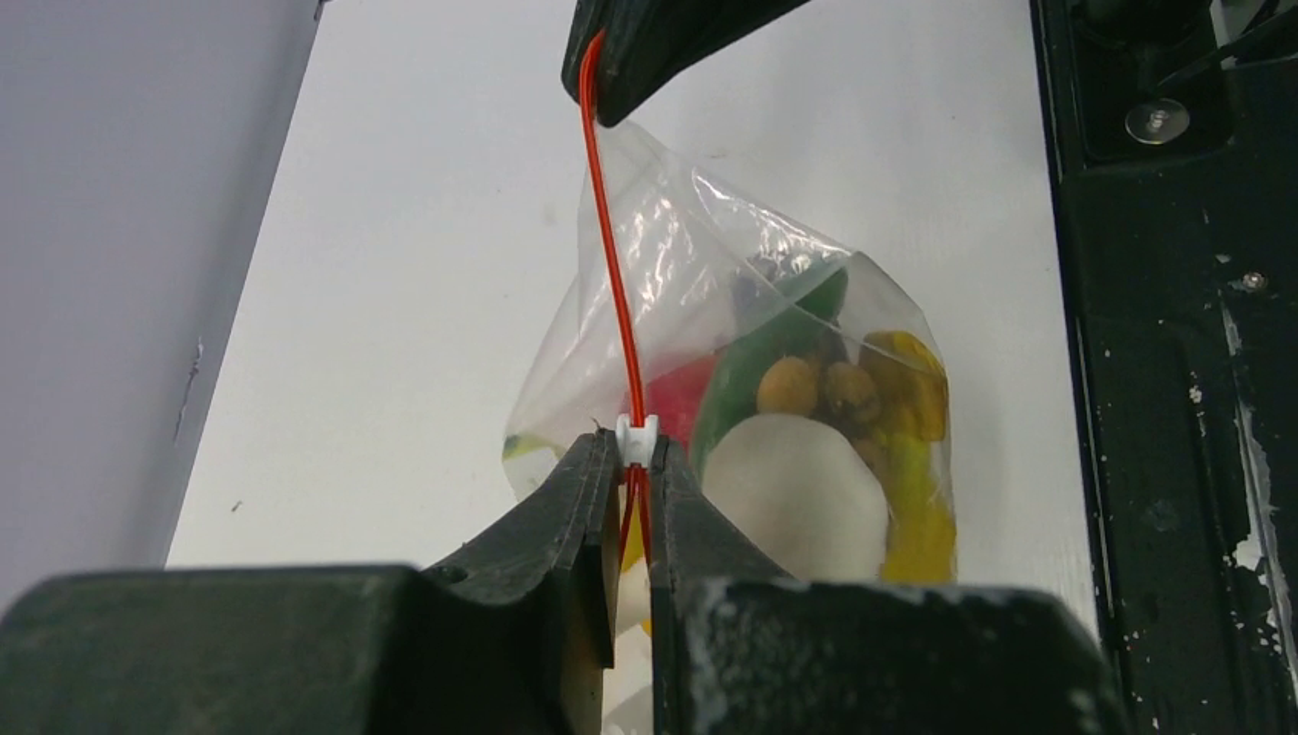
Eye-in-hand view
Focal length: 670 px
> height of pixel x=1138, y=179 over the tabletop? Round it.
~0 cm
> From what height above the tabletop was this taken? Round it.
~40 cm
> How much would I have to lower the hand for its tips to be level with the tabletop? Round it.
~27 cm
